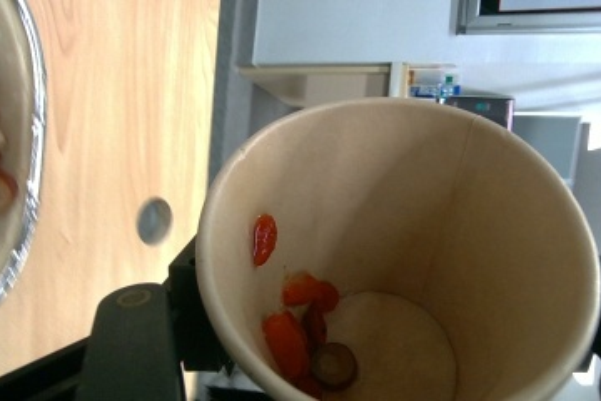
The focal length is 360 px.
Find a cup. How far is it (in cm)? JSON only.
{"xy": [453, 218], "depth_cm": 11.5}
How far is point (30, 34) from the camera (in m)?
0.13
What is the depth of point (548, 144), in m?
2.01
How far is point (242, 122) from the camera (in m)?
1.63
